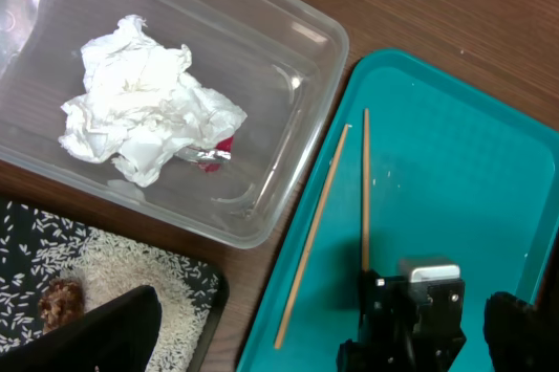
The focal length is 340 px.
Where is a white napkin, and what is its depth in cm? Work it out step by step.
Position in the image: (147, 113)
Edges: (80, 158), (190, 63)
Span in pixels = √((190 − 80)² + (158 − 63)²) = 145 px
Actual span ≈ 11.4 cm
Depth = focal length × actual span / span in pixels = 340 × 11.4 / 145 = 26.7 cm
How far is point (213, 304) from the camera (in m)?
0.327
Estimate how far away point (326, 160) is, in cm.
35.6
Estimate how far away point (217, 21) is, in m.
0.328
